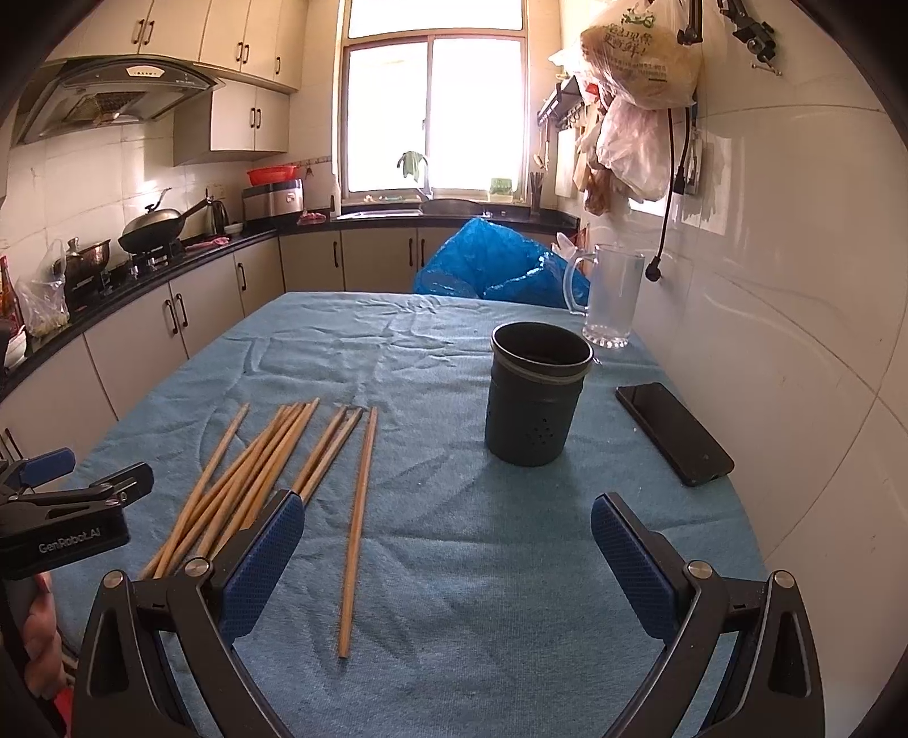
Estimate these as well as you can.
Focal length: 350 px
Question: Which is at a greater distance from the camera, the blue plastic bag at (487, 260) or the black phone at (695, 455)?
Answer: the blue plastic bag

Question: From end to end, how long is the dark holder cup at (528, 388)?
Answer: Somewhere around 12.2 cm.

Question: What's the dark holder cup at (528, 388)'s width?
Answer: roughly 6.9 cm

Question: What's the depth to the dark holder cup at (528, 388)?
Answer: Around 24.4 cm.

